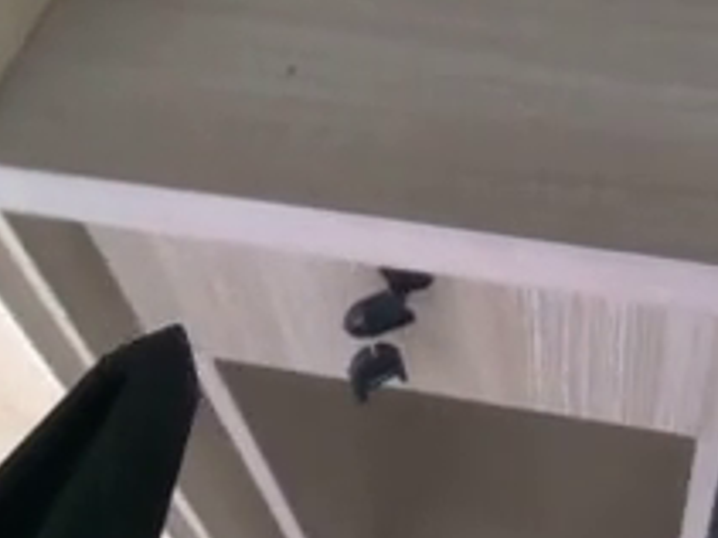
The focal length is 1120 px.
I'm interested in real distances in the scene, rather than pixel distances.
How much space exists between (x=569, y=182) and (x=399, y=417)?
59.6cm

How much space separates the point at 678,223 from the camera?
15.61 inches

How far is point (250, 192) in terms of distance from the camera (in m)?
0.43

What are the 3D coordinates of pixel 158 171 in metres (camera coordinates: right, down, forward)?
(-0.076, -0.035, 0.449)

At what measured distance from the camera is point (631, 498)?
95.1 cm

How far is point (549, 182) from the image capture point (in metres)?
0.42

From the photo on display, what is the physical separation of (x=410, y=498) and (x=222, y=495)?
11.22 inches

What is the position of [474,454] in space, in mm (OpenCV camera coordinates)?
(107, 173, 1000)

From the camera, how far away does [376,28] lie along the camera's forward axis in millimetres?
482

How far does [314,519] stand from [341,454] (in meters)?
0.06

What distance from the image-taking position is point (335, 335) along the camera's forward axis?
0.52 m

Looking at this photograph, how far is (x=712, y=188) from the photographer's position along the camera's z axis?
404mm

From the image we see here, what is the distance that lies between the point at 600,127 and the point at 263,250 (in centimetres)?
14.9

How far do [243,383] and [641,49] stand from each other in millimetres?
310

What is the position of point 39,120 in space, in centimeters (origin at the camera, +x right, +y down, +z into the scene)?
(-12.6, -5.7, 47.6)

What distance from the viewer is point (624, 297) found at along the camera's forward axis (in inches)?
16.03

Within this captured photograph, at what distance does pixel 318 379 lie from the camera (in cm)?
76.8
